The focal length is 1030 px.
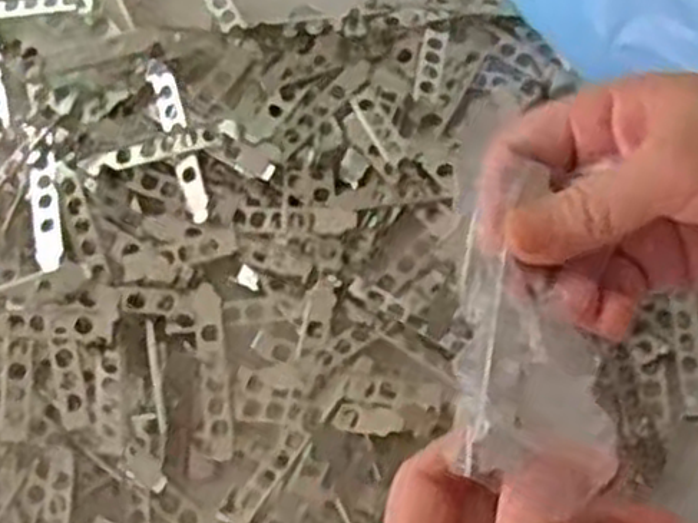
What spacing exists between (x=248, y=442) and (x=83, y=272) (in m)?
0.155

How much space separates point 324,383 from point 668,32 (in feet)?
0.987

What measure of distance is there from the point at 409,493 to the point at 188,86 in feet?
1.578

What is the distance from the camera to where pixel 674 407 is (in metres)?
0.663

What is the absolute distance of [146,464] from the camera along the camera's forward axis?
0.653m

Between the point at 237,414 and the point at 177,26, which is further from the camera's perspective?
the point at 177,26

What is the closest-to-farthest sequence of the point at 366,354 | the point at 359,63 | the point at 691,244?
the point at 691,244 → the point at 366,354 → the point at 359,63

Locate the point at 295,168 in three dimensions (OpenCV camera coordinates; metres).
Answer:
(-0.037, -0.064, 0.728)

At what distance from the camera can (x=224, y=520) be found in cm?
64.2

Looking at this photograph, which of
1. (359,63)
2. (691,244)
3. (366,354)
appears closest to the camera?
(691,244)

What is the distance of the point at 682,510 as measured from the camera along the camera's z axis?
2.111 ft

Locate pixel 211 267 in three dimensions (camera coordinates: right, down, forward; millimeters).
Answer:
(-93, 4, 703)

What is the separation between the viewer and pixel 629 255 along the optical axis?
0.383 meters

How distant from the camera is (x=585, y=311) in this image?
0.355 metres

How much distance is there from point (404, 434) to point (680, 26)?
0.296 meters

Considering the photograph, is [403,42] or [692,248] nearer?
[692,248]

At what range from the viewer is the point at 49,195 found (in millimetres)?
711

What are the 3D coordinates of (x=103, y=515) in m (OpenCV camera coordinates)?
(-0.156, 0.161, 0.649)

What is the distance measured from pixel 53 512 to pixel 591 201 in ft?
1.445

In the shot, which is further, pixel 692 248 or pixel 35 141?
pixel 35 141

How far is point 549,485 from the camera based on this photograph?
32.7cm

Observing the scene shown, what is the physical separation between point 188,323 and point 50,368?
0.309 feet

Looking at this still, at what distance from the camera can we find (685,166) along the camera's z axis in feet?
1.100
